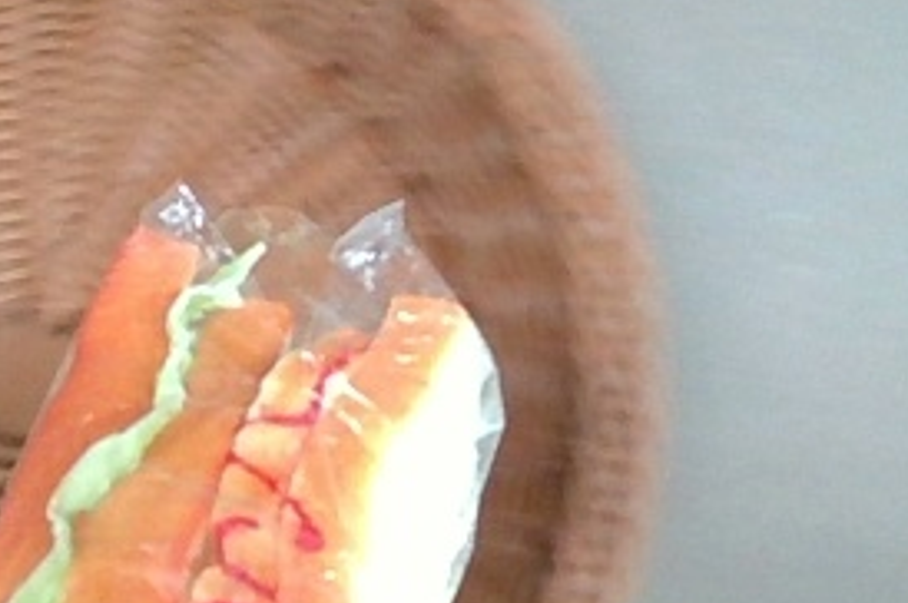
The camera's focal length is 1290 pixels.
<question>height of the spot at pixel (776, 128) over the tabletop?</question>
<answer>Its height is 0 millimeters.</answer>
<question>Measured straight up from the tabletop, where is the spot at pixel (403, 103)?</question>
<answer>It's 27 millimeters up.</answer>
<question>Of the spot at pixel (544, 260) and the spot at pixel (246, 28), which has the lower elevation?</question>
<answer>The spot at pixel (246, 28) is lower.</answer>
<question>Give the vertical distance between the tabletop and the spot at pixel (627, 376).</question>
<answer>Its height is 58 millimeters.</answer>
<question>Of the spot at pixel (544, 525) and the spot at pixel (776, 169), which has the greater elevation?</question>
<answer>The spot at pixel (544, 525) is higher.</answer>
